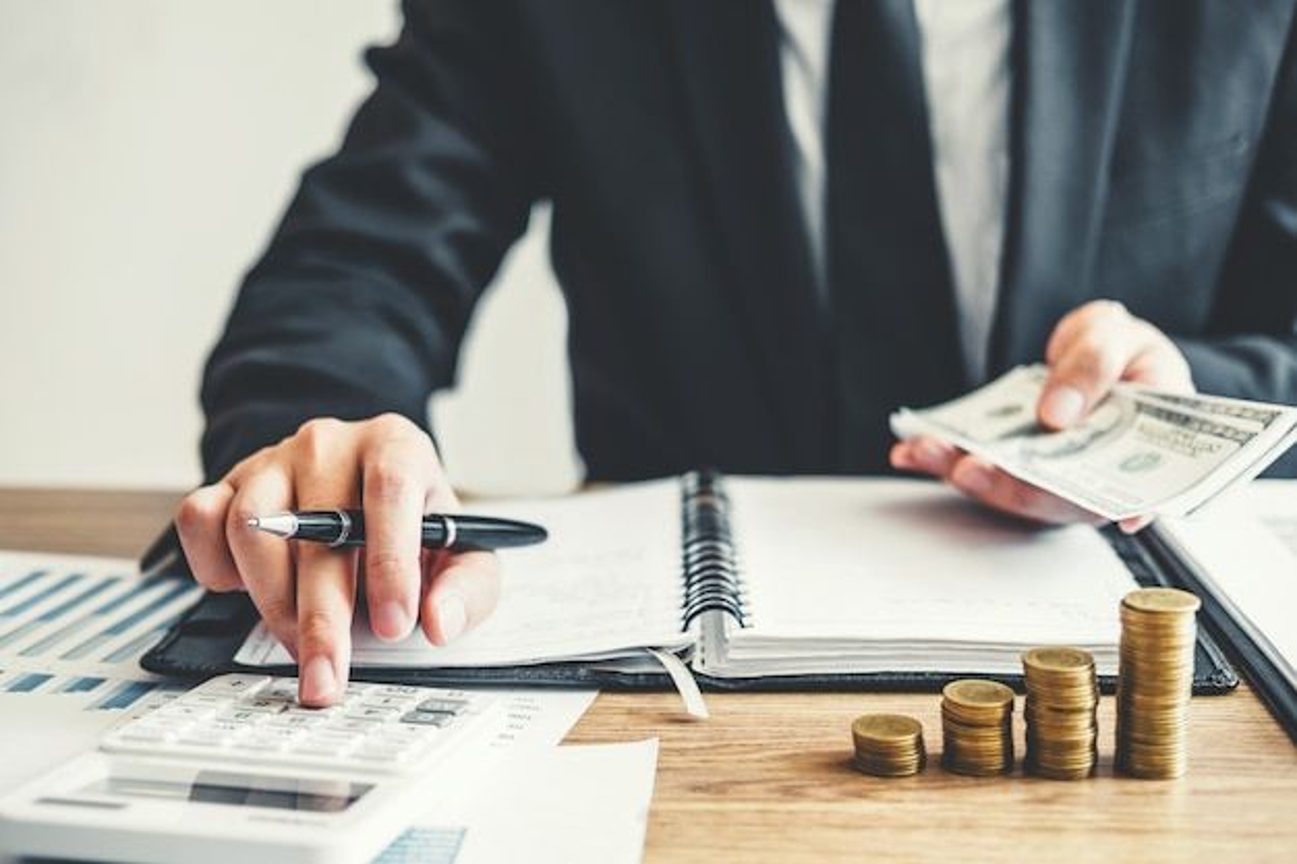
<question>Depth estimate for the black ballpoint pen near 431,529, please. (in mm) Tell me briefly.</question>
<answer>The black ballpoint pen near 431,529 sits 966 mm from the camera.</answer>
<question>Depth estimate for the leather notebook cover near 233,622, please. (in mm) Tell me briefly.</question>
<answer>The leather notebook cover near 233,622 sits 1013 mm from the camera.</answer>
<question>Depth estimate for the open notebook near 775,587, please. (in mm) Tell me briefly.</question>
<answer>The open notebook near 775,587 sits 1008 mm from the camera.</answer>
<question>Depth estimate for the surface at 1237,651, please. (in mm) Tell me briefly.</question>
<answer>The surface at 1237,651 sits 964 mm from the camera.</answer>
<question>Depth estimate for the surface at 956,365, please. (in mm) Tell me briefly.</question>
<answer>The surface at 956,365 sits 1367 mm from the camera.</answer>
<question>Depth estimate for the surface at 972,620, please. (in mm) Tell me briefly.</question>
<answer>The surface at 972,620 sits 965 mm from the camera.</answer>
